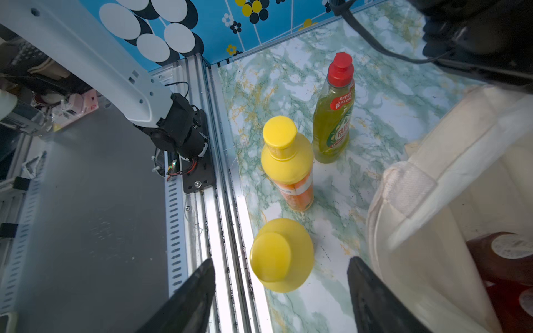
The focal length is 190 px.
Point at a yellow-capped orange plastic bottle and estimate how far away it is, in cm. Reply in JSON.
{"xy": [287, 150], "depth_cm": 15.9}
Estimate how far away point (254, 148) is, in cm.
41.4
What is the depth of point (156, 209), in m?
0.39
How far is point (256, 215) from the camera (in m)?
0.36
